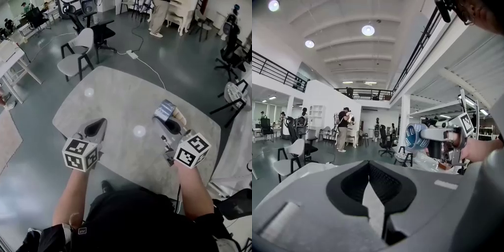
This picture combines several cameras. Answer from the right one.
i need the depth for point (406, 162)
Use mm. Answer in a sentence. Relative to the camera, point (406, 162) sits at a depth of 1596 millimeters.
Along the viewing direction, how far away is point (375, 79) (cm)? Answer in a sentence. The range from the camera to point (375, 79) is 760.3 centimeters.
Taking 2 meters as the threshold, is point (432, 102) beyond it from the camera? yes
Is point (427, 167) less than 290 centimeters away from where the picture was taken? yes
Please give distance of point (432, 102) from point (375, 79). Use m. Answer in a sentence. Between point (432, 102) and point (375, 79), the distance is 6.565 meters.
